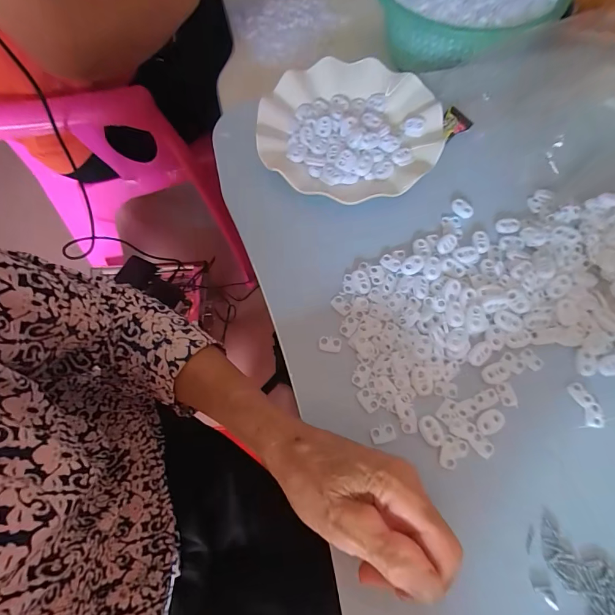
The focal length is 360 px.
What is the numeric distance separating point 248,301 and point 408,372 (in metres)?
0.896

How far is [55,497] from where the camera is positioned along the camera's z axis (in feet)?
0.676

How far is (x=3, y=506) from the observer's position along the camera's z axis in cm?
18.0

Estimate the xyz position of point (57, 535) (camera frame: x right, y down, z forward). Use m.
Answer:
(-0.146, 0.133, 0.209)

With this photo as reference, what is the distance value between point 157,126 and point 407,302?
549mm

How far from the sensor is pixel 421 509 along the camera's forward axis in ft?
0.628

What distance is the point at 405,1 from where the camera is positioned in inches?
17.95

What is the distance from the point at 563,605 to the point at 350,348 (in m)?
0.210

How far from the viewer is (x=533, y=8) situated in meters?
0.436

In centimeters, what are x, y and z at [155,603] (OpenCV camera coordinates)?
(-12.3, 24.0, 29.1)

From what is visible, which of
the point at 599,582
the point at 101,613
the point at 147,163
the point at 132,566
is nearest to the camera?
the point at 599,582

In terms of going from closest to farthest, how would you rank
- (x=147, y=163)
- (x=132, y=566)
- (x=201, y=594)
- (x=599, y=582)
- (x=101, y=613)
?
(x=599, y=582), (x=101, y=613), (x=132, y=566), (x=201, y=594), (x=147, y=163)

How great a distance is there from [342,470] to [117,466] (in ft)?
0.735

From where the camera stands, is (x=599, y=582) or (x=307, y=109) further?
(x=307, y=109)

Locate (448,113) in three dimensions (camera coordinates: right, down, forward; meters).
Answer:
(0.146, -0.201, 0.372)

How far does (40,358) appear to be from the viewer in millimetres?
253

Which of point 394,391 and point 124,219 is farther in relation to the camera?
point 124,219

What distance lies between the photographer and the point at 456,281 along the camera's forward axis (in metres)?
0.305

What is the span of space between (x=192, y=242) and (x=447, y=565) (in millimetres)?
1358

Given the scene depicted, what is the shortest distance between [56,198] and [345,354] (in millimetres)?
900

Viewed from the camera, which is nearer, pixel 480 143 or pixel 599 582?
pixel 599 582

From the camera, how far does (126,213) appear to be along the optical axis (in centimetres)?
135.5

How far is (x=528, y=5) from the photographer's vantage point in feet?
1.439
